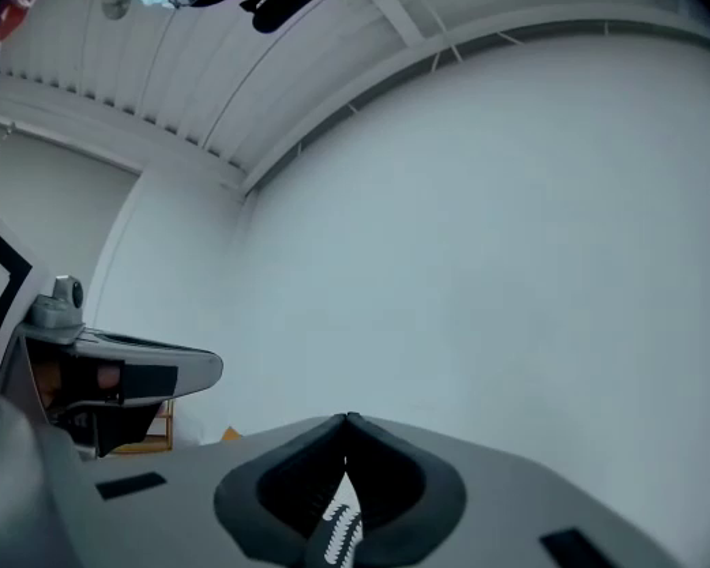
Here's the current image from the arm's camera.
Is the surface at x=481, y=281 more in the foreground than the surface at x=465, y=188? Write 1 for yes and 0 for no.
1

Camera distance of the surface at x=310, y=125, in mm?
approximately 1233 mm

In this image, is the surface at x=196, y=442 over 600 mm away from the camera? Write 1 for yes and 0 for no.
1

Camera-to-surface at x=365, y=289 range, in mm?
approximately 667 mm

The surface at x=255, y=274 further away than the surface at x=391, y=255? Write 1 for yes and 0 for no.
1

